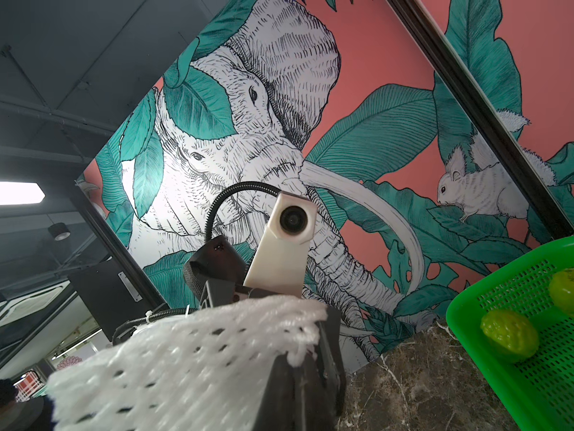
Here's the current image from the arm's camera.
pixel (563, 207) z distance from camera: 53.1 centimeters.
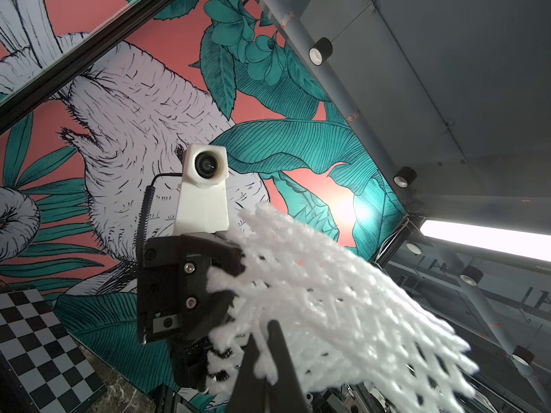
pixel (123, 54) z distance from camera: 59.5 centimeters.
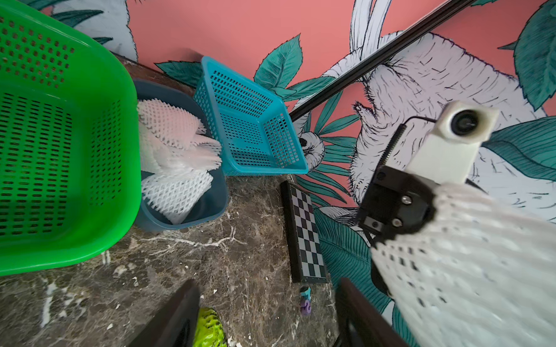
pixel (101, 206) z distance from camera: 24.7 centimeters.
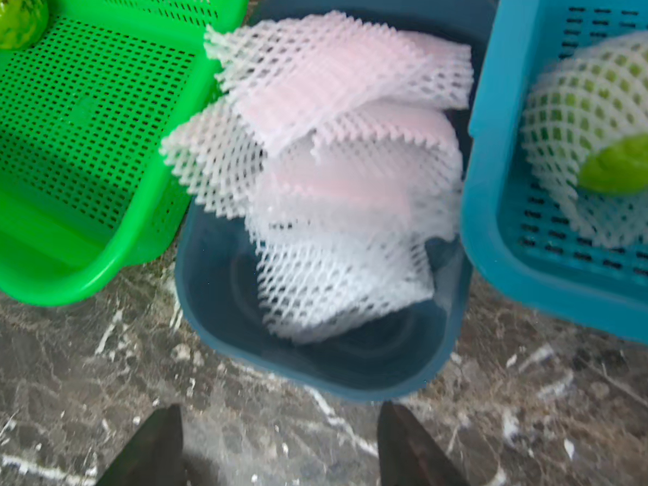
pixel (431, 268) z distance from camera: 23.9 centimeters.
